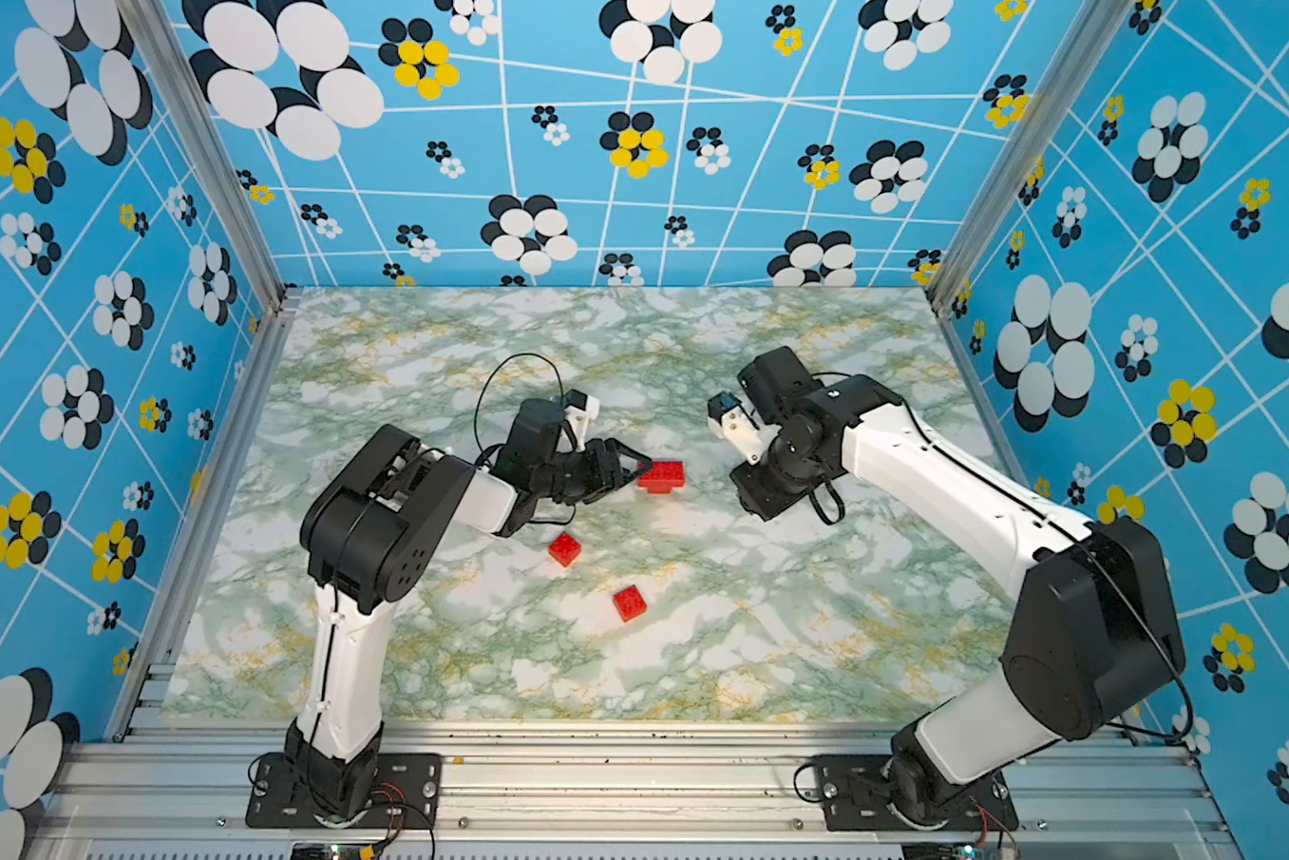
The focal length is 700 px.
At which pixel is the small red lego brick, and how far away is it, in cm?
(631, 605), 86.6 cm
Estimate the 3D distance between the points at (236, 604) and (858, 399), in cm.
78.0
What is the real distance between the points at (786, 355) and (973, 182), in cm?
62.1
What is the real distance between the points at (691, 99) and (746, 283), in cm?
38.1
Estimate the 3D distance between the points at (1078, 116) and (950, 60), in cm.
18.7
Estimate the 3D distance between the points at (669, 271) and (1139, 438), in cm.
68.3
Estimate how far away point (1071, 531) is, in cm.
46.9
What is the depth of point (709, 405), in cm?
83.0
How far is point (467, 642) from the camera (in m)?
0.857
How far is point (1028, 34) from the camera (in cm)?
91.8
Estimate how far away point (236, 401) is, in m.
1.147
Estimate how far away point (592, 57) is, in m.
0.947
